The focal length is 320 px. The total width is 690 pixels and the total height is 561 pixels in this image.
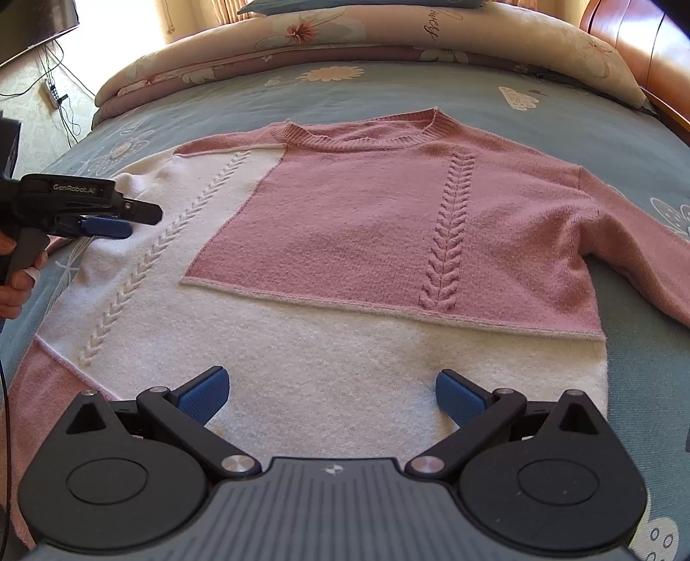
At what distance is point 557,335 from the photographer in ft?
0.47

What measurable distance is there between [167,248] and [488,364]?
0.25m

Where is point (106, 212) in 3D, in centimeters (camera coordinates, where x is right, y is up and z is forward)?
(-16.6, 6.1, 18.4)

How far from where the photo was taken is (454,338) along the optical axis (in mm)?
157

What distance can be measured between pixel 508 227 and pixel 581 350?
9.9 centimetres

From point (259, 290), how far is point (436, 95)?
429mm

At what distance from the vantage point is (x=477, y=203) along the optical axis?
0.721 ft

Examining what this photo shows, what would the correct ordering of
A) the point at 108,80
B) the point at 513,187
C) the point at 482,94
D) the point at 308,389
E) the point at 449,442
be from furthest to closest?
the point at 108,80
the point at 482,94
the point at 513,187
the point at 308,389
the point at 449,442

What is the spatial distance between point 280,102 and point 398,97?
19.9 cm

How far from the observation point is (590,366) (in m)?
0.13

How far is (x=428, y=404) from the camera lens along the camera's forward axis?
13.9 cm

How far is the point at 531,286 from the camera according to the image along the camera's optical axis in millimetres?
167

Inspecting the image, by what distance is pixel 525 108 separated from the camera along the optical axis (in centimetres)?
36.9

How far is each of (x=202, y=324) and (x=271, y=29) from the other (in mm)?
850

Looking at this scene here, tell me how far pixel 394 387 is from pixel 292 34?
87.1cm

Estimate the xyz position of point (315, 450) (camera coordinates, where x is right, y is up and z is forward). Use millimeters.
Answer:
(-9, -70, 134)

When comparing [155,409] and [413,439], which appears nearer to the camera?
[155,409]

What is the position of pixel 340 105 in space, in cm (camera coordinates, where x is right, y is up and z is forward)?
(0.7, 28.3, 41.7)

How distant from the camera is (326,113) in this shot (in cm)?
40.0

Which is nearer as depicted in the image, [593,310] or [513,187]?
[593,310]

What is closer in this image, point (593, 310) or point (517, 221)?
point (593, 310)

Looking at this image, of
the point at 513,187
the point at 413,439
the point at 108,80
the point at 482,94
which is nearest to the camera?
the point at 413,439

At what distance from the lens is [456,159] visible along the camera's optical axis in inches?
10.49
